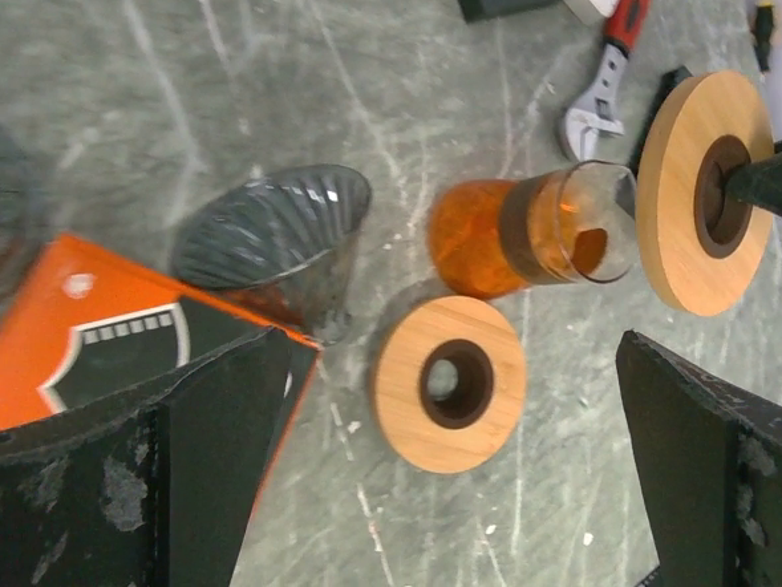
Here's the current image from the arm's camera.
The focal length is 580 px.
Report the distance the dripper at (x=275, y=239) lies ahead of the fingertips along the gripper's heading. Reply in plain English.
Only counting the approach direction, the dripper at (x=275, y=239) is forward of the fingertip plane by 15.5 centimeters.
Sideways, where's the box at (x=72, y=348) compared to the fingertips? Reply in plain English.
Lining my fingers up with the box at (x=72, y=348) takes a sideways move of 16.9 centimeters to the left.
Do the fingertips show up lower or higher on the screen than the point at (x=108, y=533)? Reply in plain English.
In the frame, the fingertips appear higher than the point at (x=108, y=533).
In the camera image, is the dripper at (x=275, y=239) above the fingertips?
Yes.
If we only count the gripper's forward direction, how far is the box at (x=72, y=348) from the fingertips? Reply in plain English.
Moving straight along its axis, the tool tip reaches the level of the box at (x=72, y=348) after 4.7 centimeters.
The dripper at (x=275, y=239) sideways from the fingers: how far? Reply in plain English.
The left-right offset of the dripper at (x=275, y=239) with respect to the end effector is 11.7 centimeters to the left.
